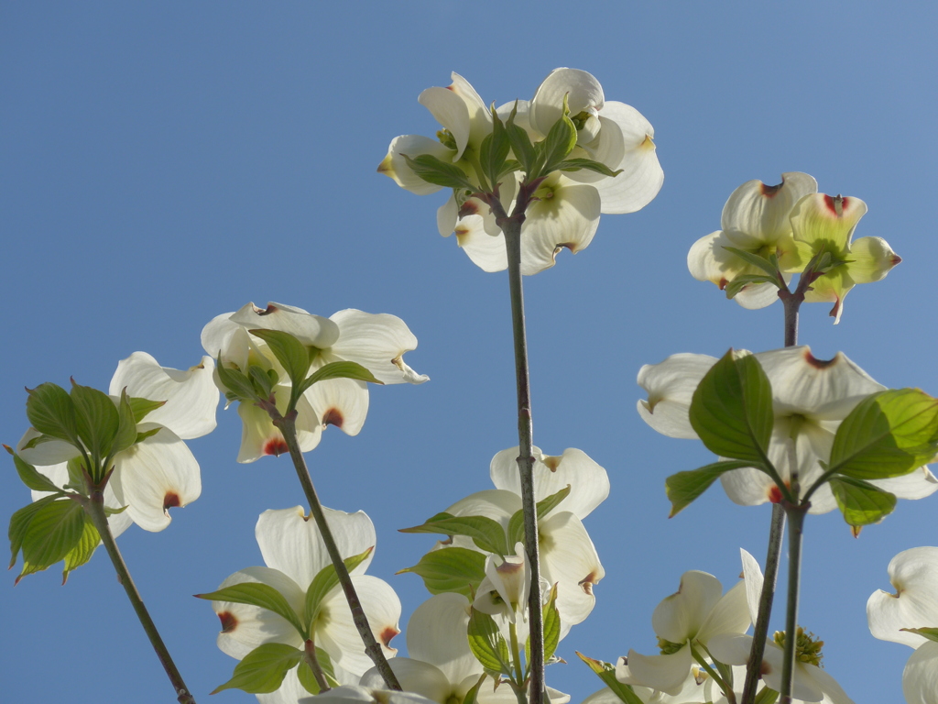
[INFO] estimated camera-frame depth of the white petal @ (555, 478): 0.37 m
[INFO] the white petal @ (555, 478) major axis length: 0.04 m
